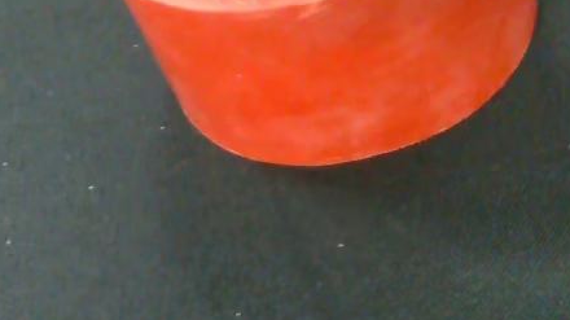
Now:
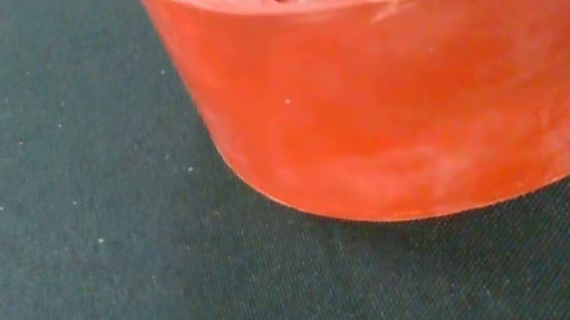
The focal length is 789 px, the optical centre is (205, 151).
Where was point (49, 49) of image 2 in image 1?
[35, 26]
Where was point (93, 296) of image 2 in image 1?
[88, 231]
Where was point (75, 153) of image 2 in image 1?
[64, 116]
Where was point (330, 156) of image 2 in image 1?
[272, 116]
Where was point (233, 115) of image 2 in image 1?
[196, 86]
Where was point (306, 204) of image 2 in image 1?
[255, 154]
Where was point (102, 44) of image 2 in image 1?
[81, 21]
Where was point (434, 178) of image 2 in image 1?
[350, 132]
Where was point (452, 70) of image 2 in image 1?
[359, 52]
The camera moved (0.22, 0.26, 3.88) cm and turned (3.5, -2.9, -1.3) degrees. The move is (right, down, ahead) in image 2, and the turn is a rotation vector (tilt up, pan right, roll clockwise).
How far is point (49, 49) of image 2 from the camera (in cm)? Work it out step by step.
Match in image 1: (35, 26)
Lens distortion: small
Without the rotation = (35, 26) rotated by (-3.5, 2.9, 1.3) degrees = (80, 73)
Shift in x = 80 - 49 = 31 px
Pixels from centre = 80 - 205 = -125 px
Depth = (focal length * move right - pixels from centre * move ahead) / shift = (789 * 0.22 - (-125) * 3.88) / 31 = (173.58 - (-485)) / 31 = 658.58 / 31 = 21.2 cm
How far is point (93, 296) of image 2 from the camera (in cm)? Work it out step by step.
Match in image 1: (88, 231)
Lens distortion: small
Without the rotation = (88, 231) rotated by (-3.5, 2.9, 1.3) degrees = (125, 277)
Shift in x = 125 - 93 = 32 px
Pixels from centre = 125 - 205 = -80 px
Depth = (focal length * move right - pixels from centre * move ahead) / shift = (789 * 0.22 - (-80) * 3.88) / 32 = (173.58 - (-310.4)) / 32 = 483.98 / 32 = 15.1 cm
